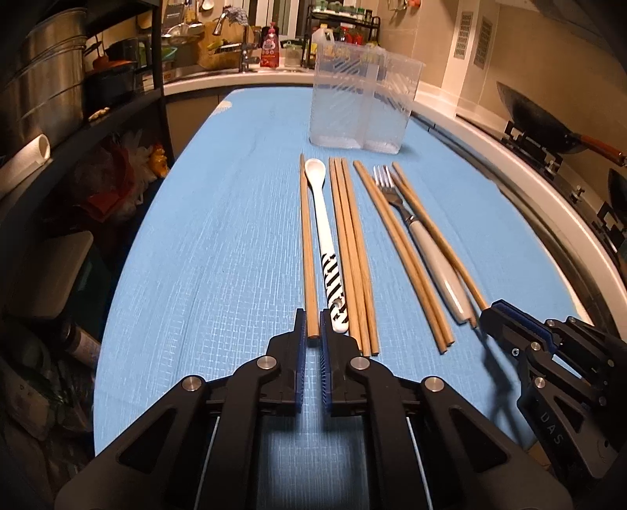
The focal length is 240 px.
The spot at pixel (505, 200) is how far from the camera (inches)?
about 12 inches
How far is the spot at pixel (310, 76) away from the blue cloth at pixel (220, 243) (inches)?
about 33 inches
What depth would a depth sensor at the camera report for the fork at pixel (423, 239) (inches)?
about 7 inches
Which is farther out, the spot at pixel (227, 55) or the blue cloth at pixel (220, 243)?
the spot at pixel (227, 55)
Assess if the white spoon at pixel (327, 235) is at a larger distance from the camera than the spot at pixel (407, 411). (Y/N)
Y
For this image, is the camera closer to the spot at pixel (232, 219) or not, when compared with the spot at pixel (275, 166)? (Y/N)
Y
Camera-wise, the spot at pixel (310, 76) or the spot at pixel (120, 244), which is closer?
the spot at pixel (120, 244)
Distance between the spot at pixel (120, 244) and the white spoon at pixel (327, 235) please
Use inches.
about 27 inches
